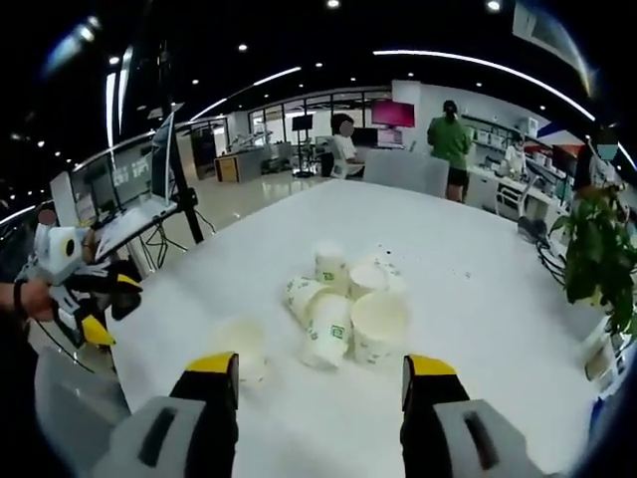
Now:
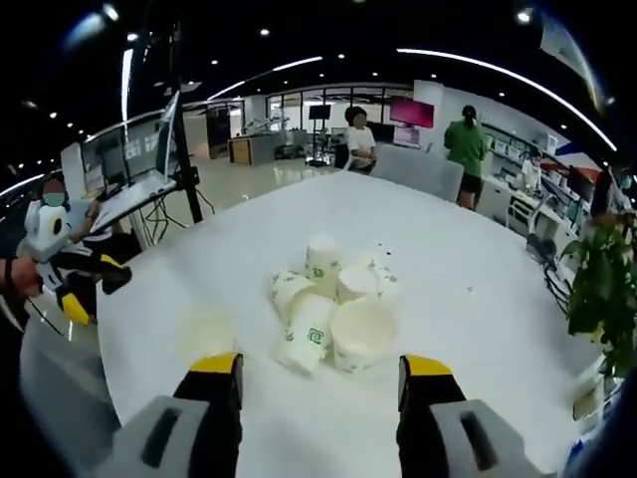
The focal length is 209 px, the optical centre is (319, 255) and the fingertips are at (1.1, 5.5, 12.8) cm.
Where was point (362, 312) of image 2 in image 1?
[377, 303]
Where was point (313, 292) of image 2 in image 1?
[328, 292]
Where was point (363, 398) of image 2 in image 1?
[387, 385]
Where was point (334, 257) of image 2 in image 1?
[342, 260]
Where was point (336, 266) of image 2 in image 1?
[345, 268]
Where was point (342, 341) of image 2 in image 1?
[365, 331]
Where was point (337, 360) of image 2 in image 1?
[358, 353]
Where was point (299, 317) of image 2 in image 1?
[319, 317]
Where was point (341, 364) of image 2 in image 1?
[364, 355]
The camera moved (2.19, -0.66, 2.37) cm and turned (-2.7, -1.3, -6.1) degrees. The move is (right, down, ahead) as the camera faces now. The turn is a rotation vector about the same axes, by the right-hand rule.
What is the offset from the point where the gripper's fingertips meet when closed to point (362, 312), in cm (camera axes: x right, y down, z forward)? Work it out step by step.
Same point in image 1: (377, 303)
Lens distortion: small
Corrected for the turn = (377, 303) rotated by (2.7, 1.3, 6.1) degrees = (377, 299)
Disparity in x = 377 - 362 = 15 px
Pixels from centre = 377 - 319 = 58 px
Depth = (focal length × move right - pixels from centre × move ahead) / disparity = (209 × 2.19 - 58 × 2.37) / 15 = (457.71 - 137.46) / 15 = 320.25 / 15 = 21.4 cm
Right of the camera ≈ 4.6 cm
Down from the camera ≈ 6.0 cm
Offset = (right, down, depth) - fingertips = (4.6, 6.0, 21.4) - (1.1, 5.5, 12.8) = (3.5, 0.5, 8.6) cm
Between the fingers? no
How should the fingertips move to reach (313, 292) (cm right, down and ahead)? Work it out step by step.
Same point in image 1: (328, 292)
Lens distortion: small
Corrected for the turn = (328, 292) rotated by (2.7, 1.3, 6.1) degrees = (329, 283)
Disparity in x = 329 - 313 = 16 px
Pixels from centre = 329 - 319 = 10 px
Depth = (focal length × move right - pixels from centre × move ahead) / disparity = (209 × 2.19 - 10 × 2.37) / 16 = (457.71 - 23.7) / 16 = 434.01 / 16 = 27.1 cm
Right of the camera = (x - centre x) × depth / focal length = (313 - 319) × 27.1 / 209 = -0.8 cm
Down from the camera = (y - centre y) × depth / focal length = (292 - 255) × 27.1 / 209 = 4.8 cm
Offset = (right, down, depth) - fingertips = (-0.8, 4.8, 27.1) - (1.1, 5.5, 12.8) = (-1.9, -0.7, 14.3) cm
Between the fingers? no
